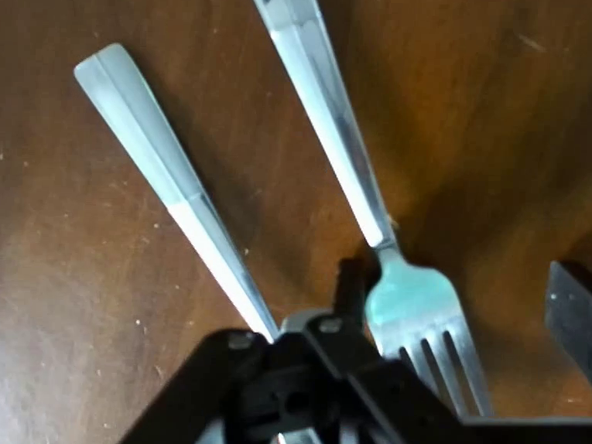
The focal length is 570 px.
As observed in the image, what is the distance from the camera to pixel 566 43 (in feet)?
0.479

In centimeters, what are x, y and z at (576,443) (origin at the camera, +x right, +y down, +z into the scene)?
(4.5, 3.6, 8.7)

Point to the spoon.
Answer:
(166, 170)

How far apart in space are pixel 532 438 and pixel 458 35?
0.105 metres

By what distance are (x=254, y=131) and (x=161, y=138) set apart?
26mm

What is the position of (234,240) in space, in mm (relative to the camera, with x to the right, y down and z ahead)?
(-18, 5, 169)

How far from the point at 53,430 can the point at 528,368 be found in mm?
151

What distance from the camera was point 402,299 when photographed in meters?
0.156

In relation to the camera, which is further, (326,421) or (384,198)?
(384,198)

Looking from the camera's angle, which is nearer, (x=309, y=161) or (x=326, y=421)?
(x=326, y=421)

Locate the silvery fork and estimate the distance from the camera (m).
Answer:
[415,298], 0.156 m

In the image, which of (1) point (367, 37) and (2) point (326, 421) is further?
(1) point (367, 37)

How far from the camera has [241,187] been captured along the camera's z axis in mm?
165

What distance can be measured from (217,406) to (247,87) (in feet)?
0.299

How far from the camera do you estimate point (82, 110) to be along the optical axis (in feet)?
0.544

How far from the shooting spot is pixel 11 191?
173 millimetres

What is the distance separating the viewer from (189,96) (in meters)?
0.161

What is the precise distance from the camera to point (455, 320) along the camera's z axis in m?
0.157

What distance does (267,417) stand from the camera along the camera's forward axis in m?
0.116
